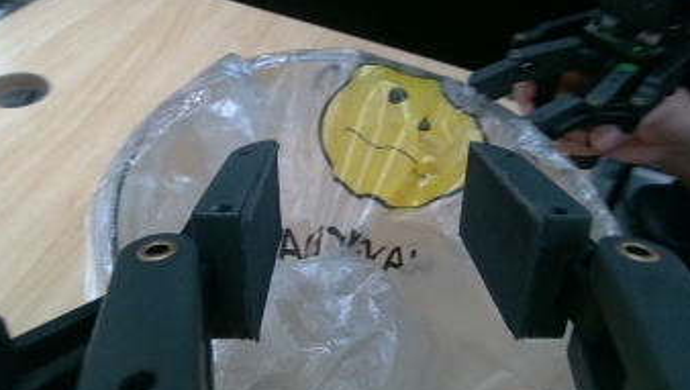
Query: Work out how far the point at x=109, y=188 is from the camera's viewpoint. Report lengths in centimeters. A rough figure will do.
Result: ~13 centimetres
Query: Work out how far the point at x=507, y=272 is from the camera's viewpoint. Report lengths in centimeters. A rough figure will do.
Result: ~9 centimetres
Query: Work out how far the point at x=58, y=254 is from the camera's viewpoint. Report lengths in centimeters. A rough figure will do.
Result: ~28 centimetres
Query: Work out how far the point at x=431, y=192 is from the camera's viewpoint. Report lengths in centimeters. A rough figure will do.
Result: ~16 centimetres
